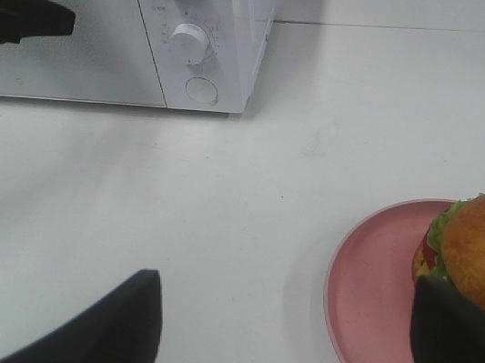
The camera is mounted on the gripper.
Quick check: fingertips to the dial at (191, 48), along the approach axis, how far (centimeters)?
Still 37.7 cm.

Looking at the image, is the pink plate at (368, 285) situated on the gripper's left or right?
Confirmed: right.

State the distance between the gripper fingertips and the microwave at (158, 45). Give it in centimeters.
About 42.3 cm.

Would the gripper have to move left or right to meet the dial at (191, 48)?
The dial at (191, 48)? left.

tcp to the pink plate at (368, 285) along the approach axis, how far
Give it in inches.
9.0 in ahead.

